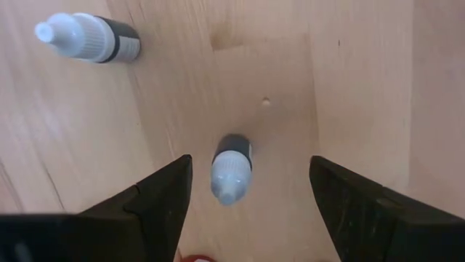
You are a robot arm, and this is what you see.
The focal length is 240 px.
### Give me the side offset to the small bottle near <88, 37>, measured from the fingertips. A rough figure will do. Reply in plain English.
It's 61 mm to the left.

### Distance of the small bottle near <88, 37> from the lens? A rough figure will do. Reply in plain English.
82 mm.

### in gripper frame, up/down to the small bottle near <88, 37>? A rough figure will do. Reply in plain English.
About 58 mm up.

